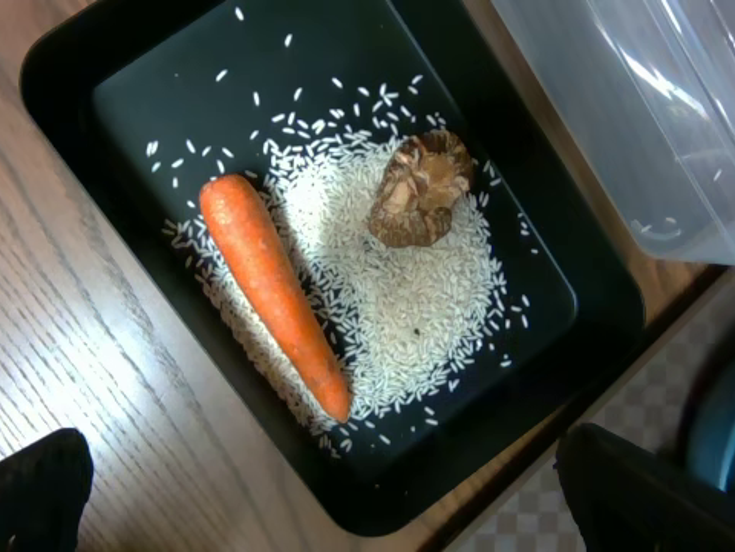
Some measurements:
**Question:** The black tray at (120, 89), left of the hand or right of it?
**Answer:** left

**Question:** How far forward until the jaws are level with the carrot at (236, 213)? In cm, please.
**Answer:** 14.4

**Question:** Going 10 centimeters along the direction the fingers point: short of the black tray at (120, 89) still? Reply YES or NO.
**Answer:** YES

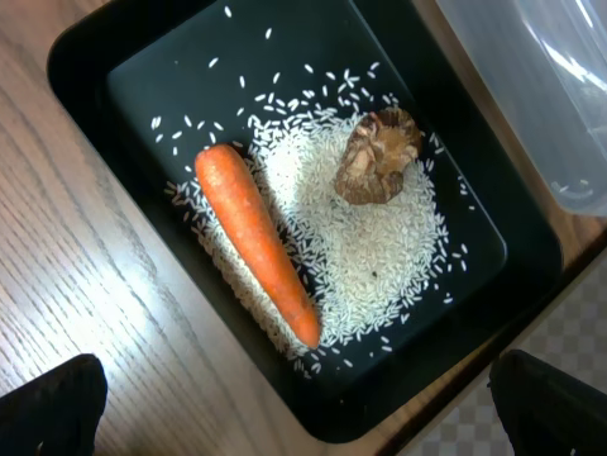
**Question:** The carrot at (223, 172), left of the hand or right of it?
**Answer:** left

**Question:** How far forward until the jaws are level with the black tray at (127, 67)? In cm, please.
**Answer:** 19.2

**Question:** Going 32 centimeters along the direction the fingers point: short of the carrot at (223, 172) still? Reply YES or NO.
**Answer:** NO

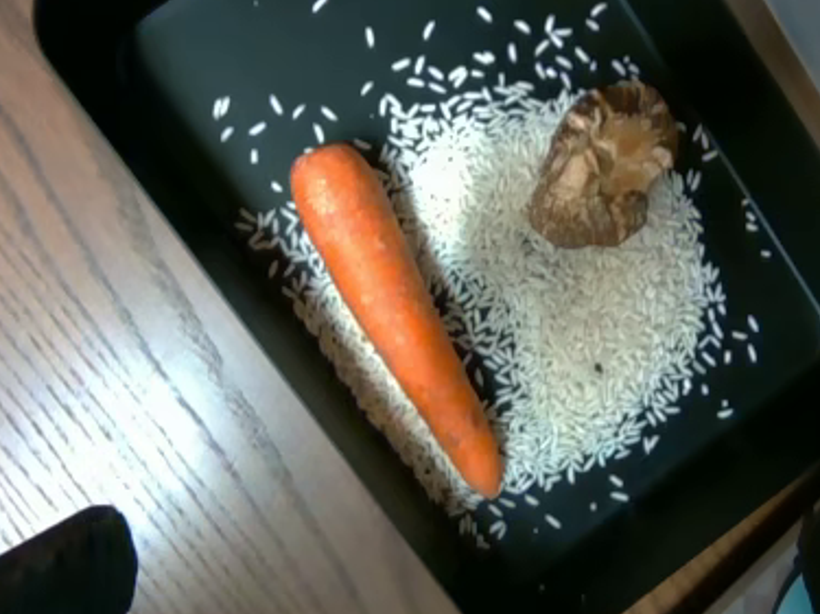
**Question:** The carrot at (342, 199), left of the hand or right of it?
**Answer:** left

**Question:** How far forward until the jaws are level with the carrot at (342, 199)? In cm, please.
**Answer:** 14.4

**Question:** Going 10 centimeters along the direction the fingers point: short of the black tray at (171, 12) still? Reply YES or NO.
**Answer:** YES

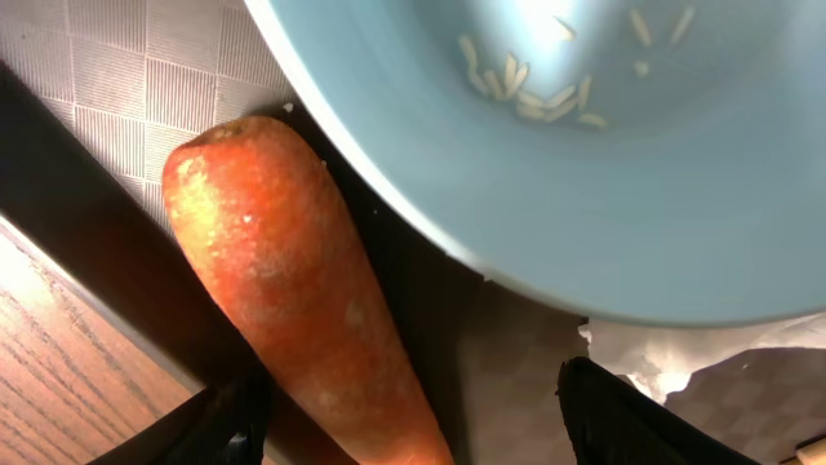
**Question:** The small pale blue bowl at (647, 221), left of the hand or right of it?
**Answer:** right

